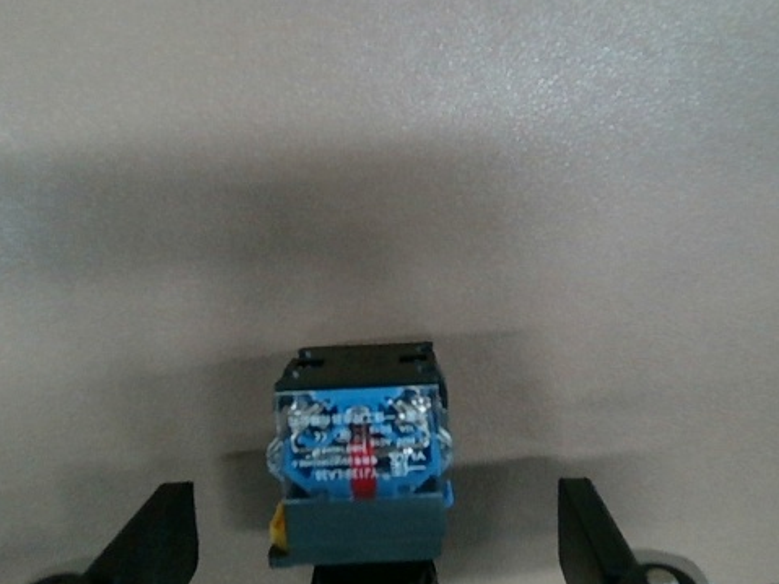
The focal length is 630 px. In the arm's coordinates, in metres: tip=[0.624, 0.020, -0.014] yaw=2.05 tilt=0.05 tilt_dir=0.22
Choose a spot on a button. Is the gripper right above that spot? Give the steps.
Button: pixel (361, 464)
Spot straight below the gripper: (377, 491)
Gap right in the picture ≈ 0.000 m
Gap up in the picture ≈ 0.026 m
Picture right, in the arm's axes = (cos(yaw), sin(yaw)) = (cos(2.05), sin(2.05)) = (-0.461, 0.887)
Picture up, in the arm's axes = (-sin(yaw), cos(yaw)) = (-0.887, -0.461)
Move = gap right · picture right + gap up · picture up = 0.000 · (-0.461, 0.887) + 0.026 · (-0.887, -0.461) = (-0.023, -0.012) m
Target = tip + move = (0.624, 0.020) + (-0.023, -0.012) = (0.601, 0.008) m
Distance to move = √((-0.023)² + (-0.012)²) = 0.026 m
Lined up (within 0.02 m)? 0.026 ≥ 0.02, so no
